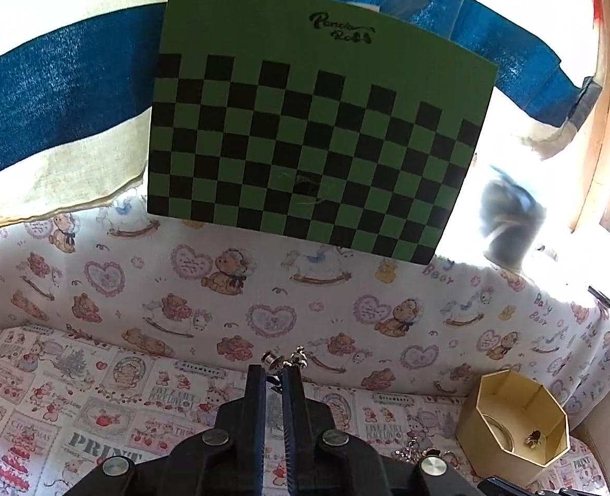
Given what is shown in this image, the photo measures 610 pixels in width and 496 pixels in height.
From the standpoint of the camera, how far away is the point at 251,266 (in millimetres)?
210

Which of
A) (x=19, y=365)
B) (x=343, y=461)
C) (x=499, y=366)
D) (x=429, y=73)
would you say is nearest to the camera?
(x=343, y=461)

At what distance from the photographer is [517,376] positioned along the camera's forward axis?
0.893 feet

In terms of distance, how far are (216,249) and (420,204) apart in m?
0.128

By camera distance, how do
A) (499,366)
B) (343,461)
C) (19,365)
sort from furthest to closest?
(499,366)
(19,365)
(343,461)

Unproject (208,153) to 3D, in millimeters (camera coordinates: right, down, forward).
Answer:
(-48, -49, 154)

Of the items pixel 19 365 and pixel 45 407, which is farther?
pixel 19 365

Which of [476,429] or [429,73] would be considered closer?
[429,73]

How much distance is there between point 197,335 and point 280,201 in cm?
13.4

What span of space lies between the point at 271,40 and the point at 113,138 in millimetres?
96

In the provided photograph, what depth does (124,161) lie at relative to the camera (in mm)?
157

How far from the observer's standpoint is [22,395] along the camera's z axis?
0.157 meters

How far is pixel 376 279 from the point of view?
8.53 inches

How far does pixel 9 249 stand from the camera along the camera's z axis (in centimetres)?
18.3

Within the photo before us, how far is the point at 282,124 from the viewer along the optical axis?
14.9 cm

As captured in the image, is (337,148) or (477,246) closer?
(337,148)

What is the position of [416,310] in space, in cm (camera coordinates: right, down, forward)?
(8.6, 4.6, 23.2)

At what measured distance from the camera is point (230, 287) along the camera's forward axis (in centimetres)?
21.7

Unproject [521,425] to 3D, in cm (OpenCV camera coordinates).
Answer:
(24.3, 17.6, 24.8)

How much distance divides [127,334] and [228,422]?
7.76 inches

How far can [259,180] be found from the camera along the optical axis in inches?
6.41

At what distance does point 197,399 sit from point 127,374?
63 mm

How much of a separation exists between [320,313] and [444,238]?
117 millimetres
